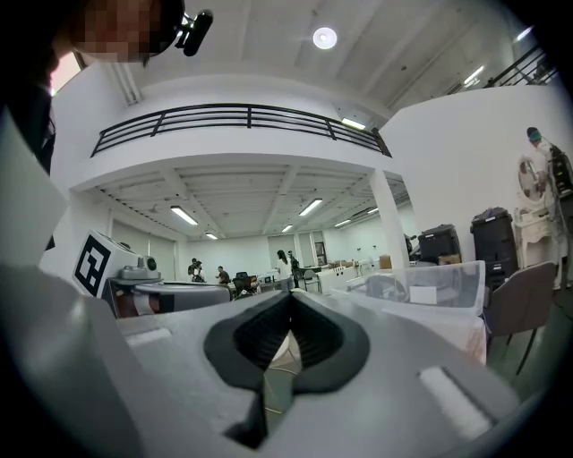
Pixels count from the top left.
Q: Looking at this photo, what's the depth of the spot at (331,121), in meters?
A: 2.443 m.
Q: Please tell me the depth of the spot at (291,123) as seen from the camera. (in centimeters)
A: 205.6 cm.
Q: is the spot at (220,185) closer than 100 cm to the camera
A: No.
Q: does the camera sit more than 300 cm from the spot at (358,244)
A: Yes.
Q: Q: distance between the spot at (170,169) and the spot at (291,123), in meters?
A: 2.097 m.
